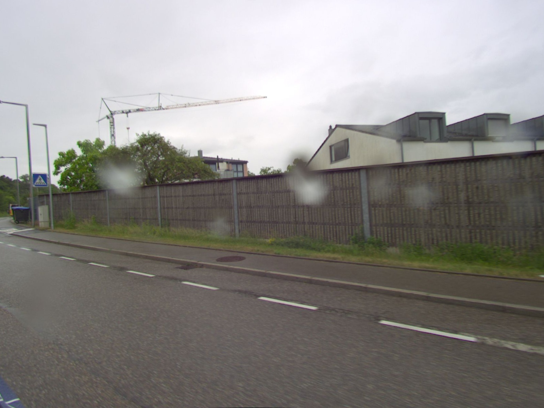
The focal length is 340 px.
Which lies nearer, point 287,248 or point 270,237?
point 287,248

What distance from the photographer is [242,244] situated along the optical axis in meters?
11.3

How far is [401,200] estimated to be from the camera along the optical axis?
29.6 feet

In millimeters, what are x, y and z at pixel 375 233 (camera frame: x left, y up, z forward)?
(-2799, -789, 9397)

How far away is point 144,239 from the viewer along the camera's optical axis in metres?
13.3

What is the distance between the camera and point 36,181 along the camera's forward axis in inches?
755

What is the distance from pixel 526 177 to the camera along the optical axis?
24.4 feet

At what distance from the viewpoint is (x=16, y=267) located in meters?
8.79

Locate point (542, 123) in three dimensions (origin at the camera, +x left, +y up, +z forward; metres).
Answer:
(-16.78, 4.85, 22.07)

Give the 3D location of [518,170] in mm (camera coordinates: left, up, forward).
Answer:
(-5222, 683, 7511)

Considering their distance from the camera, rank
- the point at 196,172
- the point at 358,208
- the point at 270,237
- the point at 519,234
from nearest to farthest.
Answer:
the point at 519,234
the point at 358,208
the point at 270,237
the point at 196,172

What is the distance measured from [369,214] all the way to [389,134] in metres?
10.7

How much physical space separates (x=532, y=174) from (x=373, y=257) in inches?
147

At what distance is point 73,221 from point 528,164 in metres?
21.0

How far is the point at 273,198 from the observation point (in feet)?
37.6

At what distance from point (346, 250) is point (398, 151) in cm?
1061

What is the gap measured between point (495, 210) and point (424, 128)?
46.2 feet

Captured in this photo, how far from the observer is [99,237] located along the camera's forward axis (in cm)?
1490

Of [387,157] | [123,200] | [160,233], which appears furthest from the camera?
[387,157]

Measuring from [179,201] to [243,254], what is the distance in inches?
237

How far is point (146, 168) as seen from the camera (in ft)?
64.2

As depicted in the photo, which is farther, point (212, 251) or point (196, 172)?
point (196, 172)

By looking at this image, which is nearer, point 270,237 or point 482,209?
point 482,209
